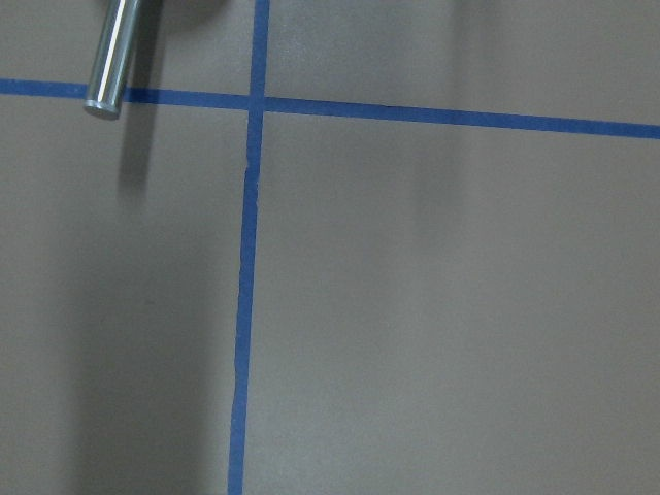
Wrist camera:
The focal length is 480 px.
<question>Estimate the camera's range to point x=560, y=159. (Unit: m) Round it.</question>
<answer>Estimated at 0.34 metres.</answer>
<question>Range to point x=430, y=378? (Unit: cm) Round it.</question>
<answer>About 33 centimetres from the camera.</answer>
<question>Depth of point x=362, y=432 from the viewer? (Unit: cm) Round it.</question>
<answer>Around 33 centimetres.</answer>
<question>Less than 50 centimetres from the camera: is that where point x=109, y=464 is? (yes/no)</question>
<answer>Yes</answer>
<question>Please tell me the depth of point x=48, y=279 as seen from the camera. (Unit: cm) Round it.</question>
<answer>It's 31 centimetres away.</answer>
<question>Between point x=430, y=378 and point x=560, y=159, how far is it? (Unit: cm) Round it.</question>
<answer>Roughly 18 centimetres.</answer>
